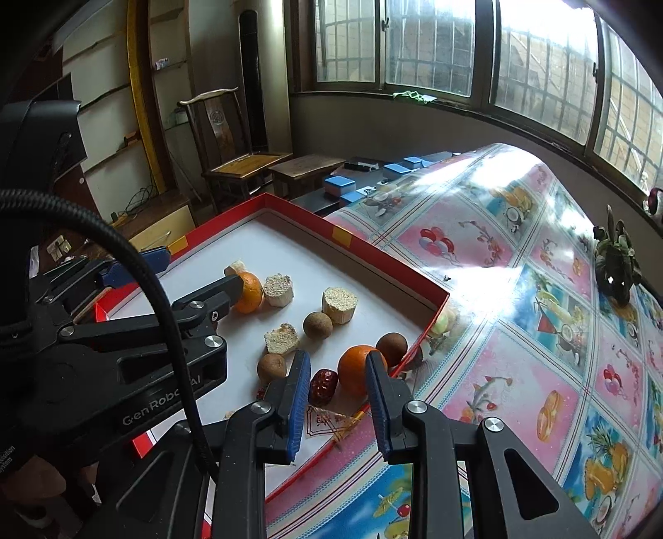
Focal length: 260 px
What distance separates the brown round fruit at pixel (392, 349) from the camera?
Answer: That's 175 mm.
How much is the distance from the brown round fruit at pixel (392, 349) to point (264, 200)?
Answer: approx 254 mm
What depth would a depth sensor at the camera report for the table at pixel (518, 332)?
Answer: Looks like 208 mm.
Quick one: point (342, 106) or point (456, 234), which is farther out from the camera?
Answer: Probably point (342, 106).
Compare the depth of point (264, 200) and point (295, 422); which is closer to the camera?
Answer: Point (295, 422), by the look of it.
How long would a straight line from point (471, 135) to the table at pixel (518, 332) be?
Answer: Approximately 1196 mm.
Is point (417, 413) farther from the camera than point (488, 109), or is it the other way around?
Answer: The more distant is point (488, 109).
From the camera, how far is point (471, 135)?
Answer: Around 938 mm.
